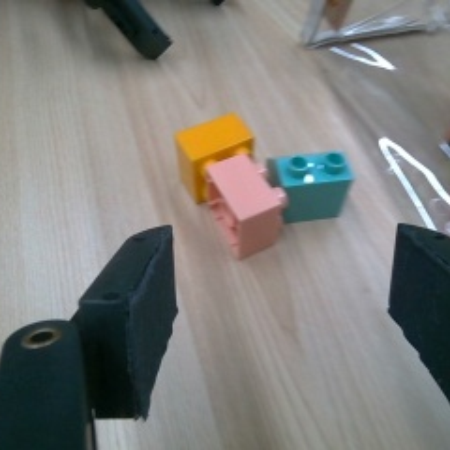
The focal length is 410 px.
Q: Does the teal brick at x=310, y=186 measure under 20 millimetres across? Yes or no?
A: No
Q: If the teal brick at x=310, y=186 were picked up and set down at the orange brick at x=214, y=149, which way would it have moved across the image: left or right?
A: left
